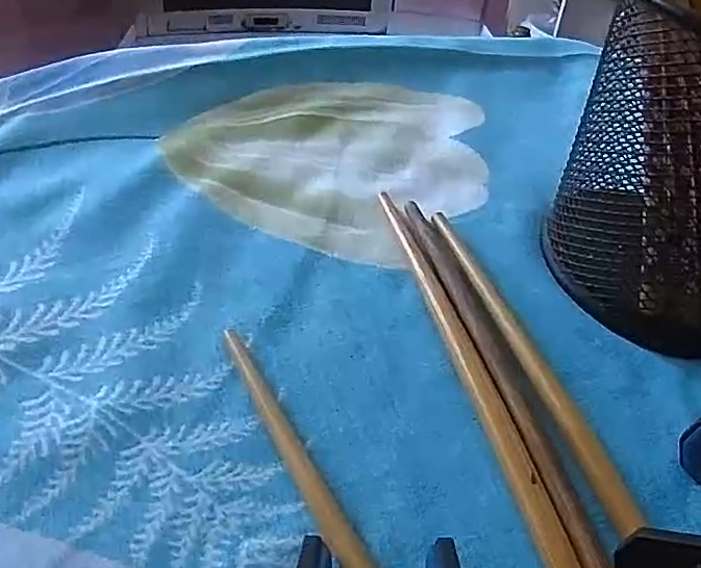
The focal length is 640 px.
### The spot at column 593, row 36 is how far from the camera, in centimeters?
153.9 cm

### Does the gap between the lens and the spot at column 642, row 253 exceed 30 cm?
no

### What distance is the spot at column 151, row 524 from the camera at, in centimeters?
12.6 cm

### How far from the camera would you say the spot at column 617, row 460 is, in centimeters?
14.8 cm

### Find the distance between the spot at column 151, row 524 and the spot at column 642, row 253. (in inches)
5.8 in

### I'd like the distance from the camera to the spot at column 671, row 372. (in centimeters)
17.2 cm

